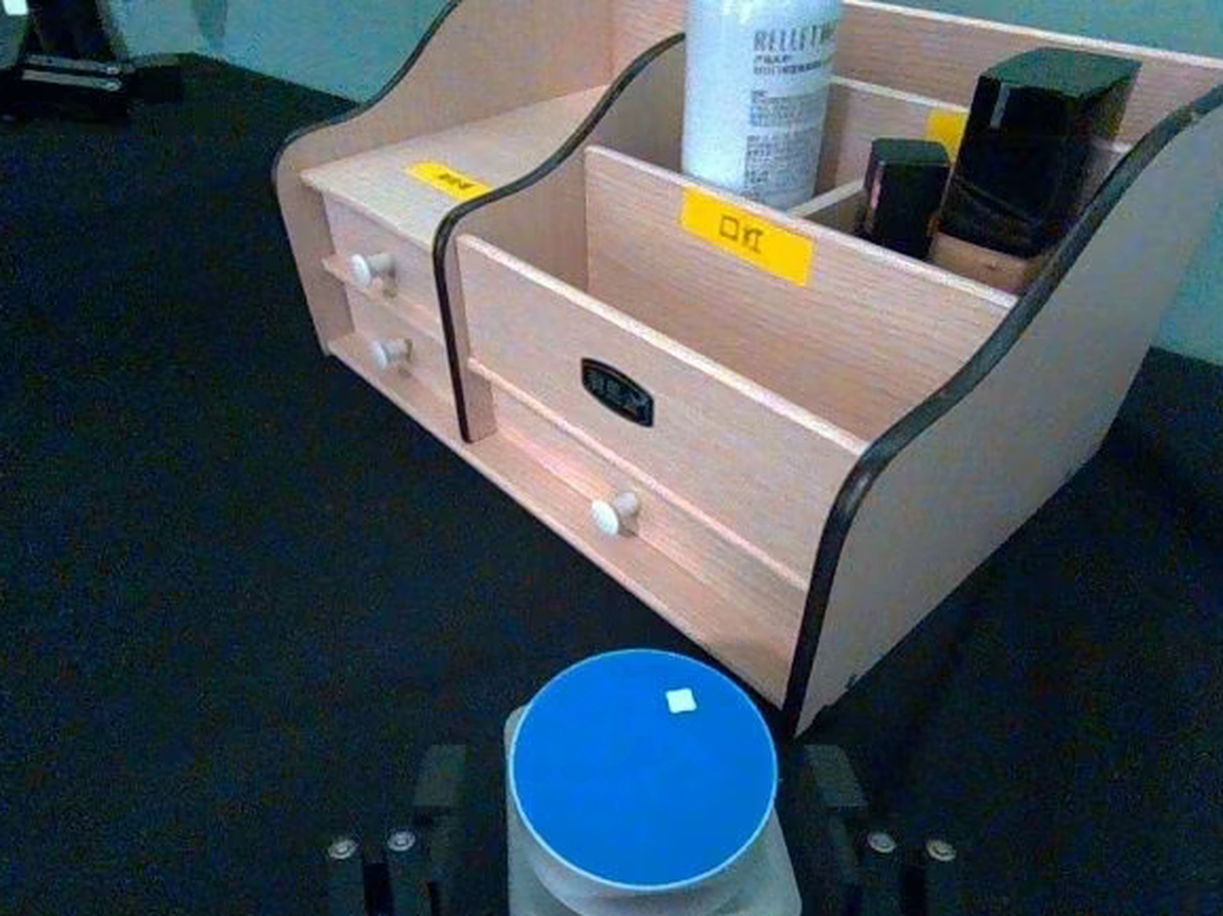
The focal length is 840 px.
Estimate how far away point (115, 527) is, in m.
0.305
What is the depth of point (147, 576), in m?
0.287
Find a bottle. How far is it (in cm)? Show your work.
Position in the image: (758, 53)
Edges: (687, 100), (827, 105)
Span in the image = √((827 − 687)² + (105 − 100)²) = 140 px
Physical span ≈ 4.2 cm
Distance from the camera = focal length × physical span / span in the image = 840 × 4.2 / 140 = 25.2 cm
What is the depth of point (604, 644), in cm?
25.9
